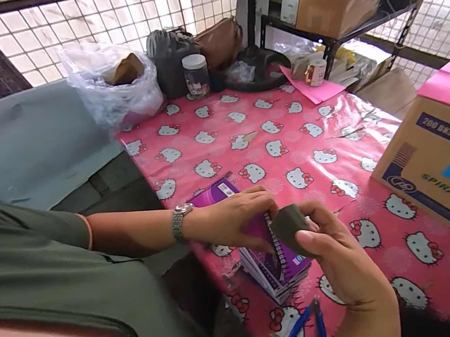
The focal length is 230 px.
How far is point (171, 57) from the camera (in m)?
0.946
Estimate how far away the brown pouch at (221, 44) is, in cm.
109.6
